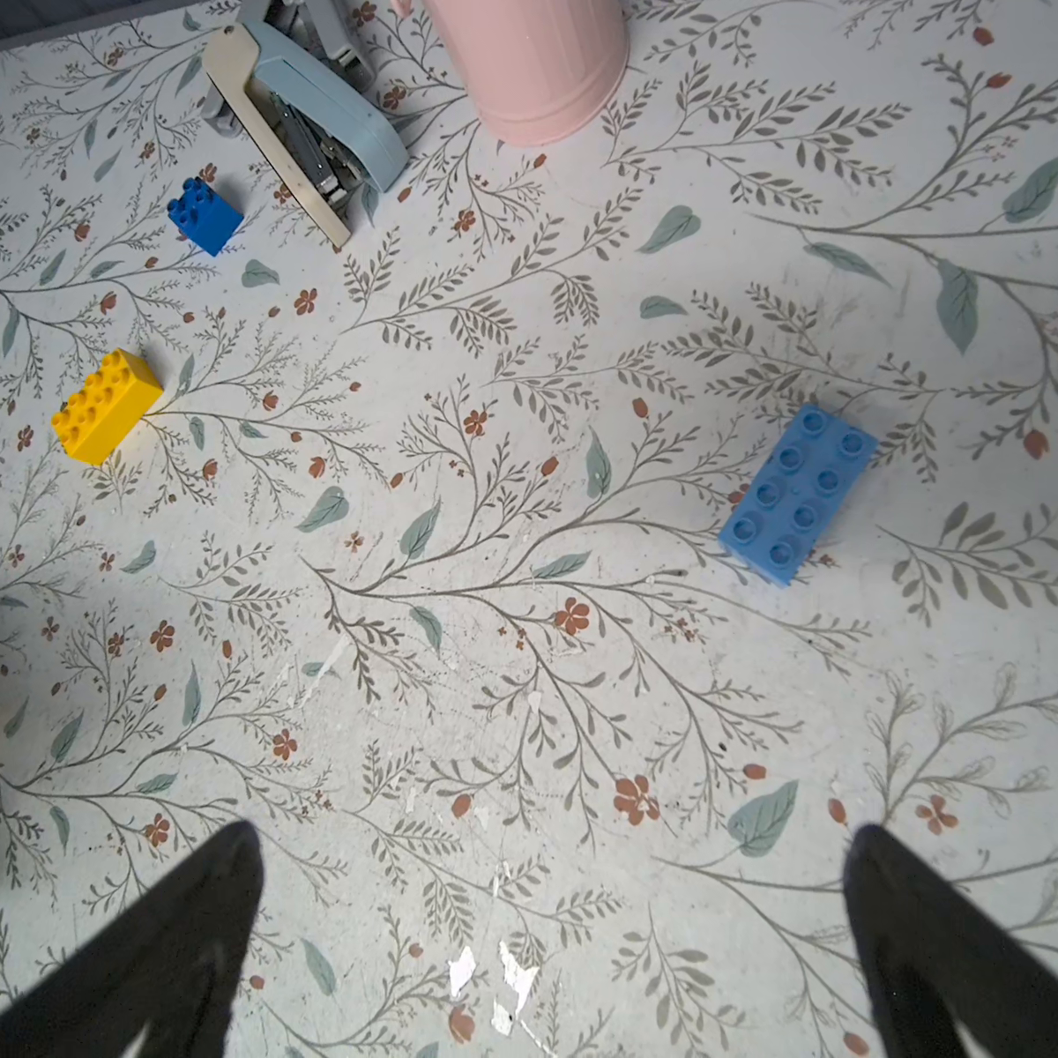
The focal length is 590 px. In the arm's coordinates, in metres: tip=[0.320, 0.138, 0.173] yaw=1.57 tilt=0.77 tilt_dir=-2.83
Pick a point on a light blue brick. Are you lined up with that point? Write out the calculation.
Light blue brick: at (800, 495)
Where the gripper would land if lowered vertically: (674, 755)
Error right in the image ~ 0.055 m
Error up in the image ~ 0.095 m
Image right, in the arm's axes = (cos(yaw), sin(yaw)) = (cos(1.57), sin(1.57)) = (0.001, 1.000)
Image up, in the arm's axes = (-sin(yaw), cos(yaw)) = (-1.000, 0.001)
Move = error right * image right + error up * image up = 0.055 * (0.001, 1.000) + 0.095 * (-1.000, 0.001) = (-0.095, 0.055) m
New position = tip + move = (0.320, 0.138) + (-0.095, 0.055) = (0.225, 0.193) m
Distance to move = sqrt((-0.095)**2 + 0.055**2) = 0.110 m
Lined up (within 0.02 m)? 0.110 >= 0.02, so no
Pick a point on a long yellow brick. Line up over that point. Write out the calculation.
Long yellow brick: at (106, 406)
Where the gripper would land if lowered vertically: (674, 755)
Error right in the image ~ -0.335 m
Error up in the image ~ 0.178 m
Image right, in the arm's axes = (cos(yaw), sin(yaw)) = (cos(1.57), sin(1.57)) = (0.001, 1.000)
Image up, in the arm's axes = (-sin(yaw), cos(yaw)) = (-1.000, 0.001)
Move = error right * image right + error up * image up = -0.335 * (0.001, 1.000) + 0.178 * (-1.000, 0.001) = (-0.178, -0.335) m
New position = tip + move = (0.320, 0.138) + (-0.178, -0.335) = (0.142, -0.197) m
Distance to move = sqrt((-0.178)**2 + (-0.335)**2) = 0.379 m
Lined up before the move (within 0.02 m)? 0.379 >= 0.02, so no
